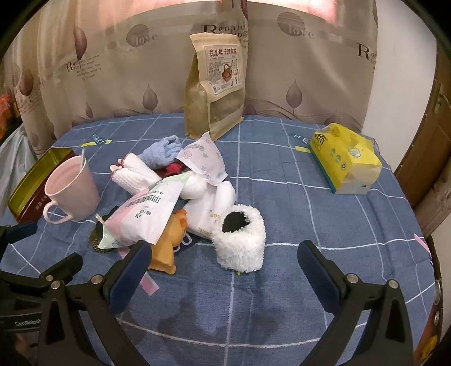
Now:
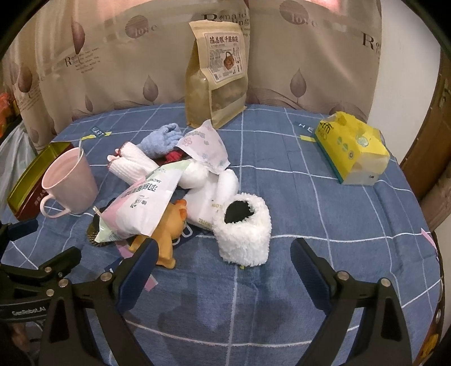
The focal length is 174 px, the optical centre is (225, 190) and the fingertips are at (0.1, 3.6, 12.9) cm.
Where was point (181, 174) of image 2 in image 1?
[182, 186]
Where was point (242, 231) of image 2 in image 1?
[238, 240]
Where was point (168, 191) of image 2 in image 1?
[171, 203]
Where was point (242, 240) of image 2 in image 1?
[239, 248]
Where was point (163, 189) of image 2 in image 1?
[166, 201]
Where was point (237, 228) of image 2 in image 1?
[234, 237]
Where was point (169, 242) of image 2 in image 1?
[171, 250]
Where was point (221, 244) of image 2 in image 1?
[219, 251]
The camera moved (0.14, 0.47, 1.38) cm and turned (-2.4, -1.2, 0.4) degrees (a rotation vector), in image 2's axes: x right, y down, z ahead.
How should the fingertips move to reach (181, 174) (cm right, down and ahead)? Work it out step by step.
Same point in image 1: (182, 186)
Lens distortion: small
Without the rotation = (182, 186) rotated by (2.4, 1.2, -0.4) degrees = (186, 179)
Disparity in x = 186 − 181 = 5 px, too small to triangulate
Depth by eye ≈ 16.0 cm
Right of the camera = (x − centre x) × depth / focal length = (181 − 225) × 16.0 / 174 = -4.0 cm
Down from the camera = (y − centre y) × depth / focal length = (174 − 190) × 16.0 / 174 = -1.5 cm
Offset = (right, down, depth) − fingertips = (-4.0, -1.5, 16.0) − (0.1, 3.6, 12.9) = (-4.1, -5.1, 3.1) cm
If I closed now, would that point be between the fingertips? no
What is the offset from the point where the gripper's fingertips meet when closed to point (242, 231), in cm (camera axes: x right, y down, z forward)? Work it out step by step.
Same point in image 1: (238, 240)
Lens distortion: small
Without the rotation = (238, 240) rotated by (2.4, 1.2, -0.4) degrees = (242, 232)
Disparity in y = 232 − 231 = 1 px, too small to triangulate
Depth by eye ≈ 15.6 cm
Right of the camera = (x − centre x) × depth / focal length = (242 − 225) × 15.6 / 174 = 1.5 cm
Down from the camera = (y − centre y) × depth / focal length = (231 − 190) × 15.6 / 174 = 3.7 cm
Offset = (right, down, depth) − fingertips = (1.5, 3.7, 15.6) − (0.1, 3.6, 12.9) = (1.4, 0.1, 2.7) cm
If I closed now, would that point be between the fingertips? no
